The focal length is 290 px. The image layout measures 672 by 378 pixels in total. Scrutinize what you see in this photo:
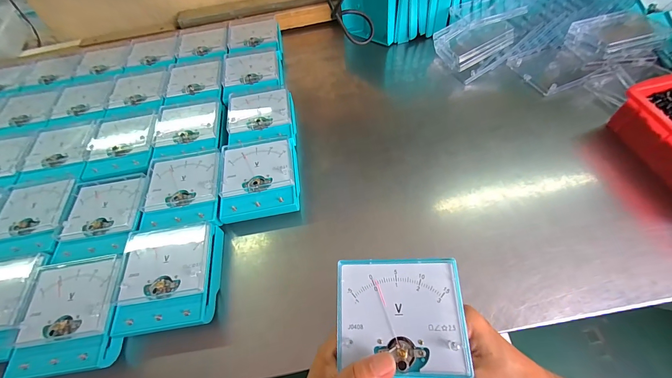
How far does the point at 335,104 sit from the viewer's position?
1.640 ft

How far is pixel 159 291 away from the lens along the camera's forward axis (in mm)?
316

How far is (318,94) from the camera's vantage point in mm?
515

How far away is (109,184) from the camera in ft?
1.324

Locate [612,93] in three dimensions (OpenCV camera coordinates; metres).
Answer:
(0.411, -0.142, 0.431)

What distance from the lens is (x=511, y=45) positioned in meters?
0.496

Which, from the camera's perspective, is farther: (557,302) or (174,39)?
(174,39)

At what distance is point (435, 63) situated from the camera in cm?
53.3

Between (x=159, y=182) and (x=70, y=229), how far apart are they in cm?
12.0

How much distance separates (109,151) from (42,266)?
7.01 inches

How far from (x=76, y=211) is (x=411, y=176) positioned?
1.490 ft

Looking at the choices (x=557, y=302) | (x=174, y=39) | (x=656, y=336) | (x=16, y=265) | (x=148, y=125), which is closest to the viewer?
(x=557, y=302)

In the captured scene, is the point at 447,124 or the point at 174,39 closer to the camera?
the point at 447,124

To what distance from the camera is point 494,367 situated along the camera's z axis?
225 millimetres

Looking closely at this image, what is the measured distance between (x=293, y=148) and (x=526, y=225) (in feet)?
1.046

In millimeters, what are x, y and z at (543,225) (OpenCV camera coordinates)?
(249, 44, 349)

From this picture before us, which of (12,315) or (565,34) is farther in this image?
(565,34)

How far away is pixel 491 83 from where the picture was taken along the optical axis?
0.490 m

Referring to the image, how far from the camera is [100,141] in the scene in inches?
17.53

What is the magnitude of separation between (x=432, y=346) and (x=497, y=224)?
19.3cm

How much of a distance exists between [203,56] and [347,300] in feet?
1.742

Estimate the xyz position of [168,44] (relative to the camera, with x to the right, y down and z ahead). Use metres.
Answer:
(-0.337, -0.291, 0.583)

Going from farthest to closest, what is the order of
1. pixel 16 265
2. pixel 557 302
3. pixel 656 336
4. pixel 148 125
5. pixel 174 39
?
pixel 656 336 > pixel 174 39 > pixel 148 125 > pixel 16 265 > pixel 557 302
